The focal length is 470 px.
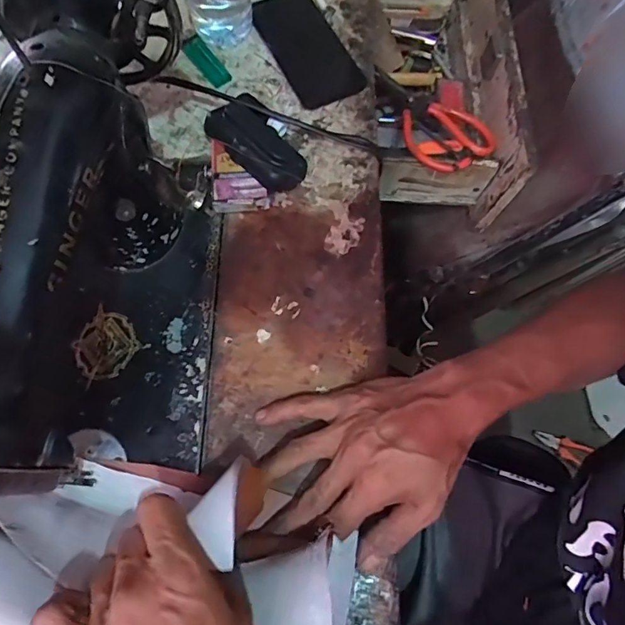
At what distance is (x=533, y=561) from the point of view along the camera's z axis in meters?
0.479

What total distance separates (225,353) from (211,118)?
228 millimetres

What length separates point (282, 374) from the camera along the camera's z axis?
405 millimetres

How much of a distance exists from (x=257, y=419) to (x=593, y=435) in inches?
39.67

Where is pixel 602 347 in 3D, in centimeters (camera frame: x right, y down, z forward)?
(22.8, 2.7, 38.1)

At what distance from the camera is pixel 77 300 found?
0.419m

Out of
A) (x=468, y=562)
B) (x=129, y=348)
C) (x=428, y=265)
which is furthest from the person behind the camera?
(x=428, y=265)

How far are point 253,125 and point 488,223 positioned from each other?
1.127ft

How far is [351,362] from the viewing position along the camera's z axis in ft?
1.335

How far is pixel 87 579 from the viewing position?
0.290m

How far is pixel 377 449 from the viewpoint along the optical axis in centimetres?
34.0

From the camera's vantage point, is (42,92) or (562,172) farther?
(562,172)

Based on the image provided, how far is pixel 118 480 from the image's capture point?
0.372 meters

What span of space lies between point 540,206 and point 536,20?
359mm

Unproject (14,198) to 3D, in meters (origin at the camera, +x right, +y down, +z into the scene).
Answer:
(-0.165, -0.063, 0.254)

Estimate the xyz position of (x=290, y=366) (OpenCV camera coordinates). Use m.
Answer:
(-0.019, 0.045, 0.407)

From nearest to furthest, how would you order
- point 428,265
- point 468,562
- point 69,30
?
point 69,30, point 468,562, point 428,265

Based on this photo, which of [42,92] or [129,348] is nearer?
[42,92]

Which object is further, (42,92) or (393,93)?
(393,93)

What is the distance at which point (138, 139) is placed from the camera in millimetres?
334

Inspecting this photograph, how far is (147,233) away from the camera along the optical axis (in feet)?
1.324

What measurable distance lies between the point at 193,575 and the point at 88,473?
0.160m

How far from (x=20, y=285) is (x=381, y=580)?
12.33 inches
